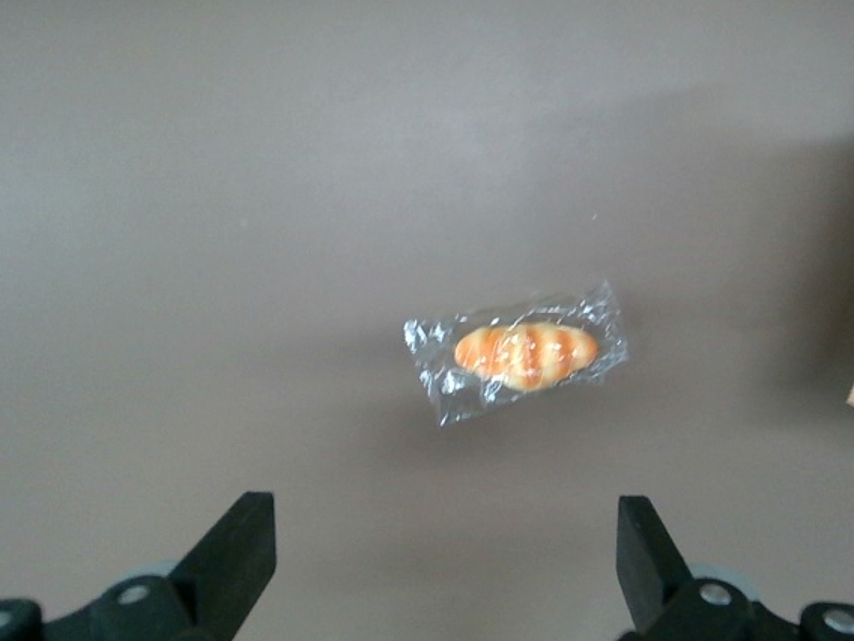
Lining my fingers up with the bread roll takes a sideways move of 2.0 in to the right.
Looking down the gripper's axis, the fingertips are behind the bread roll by 14.2 in.
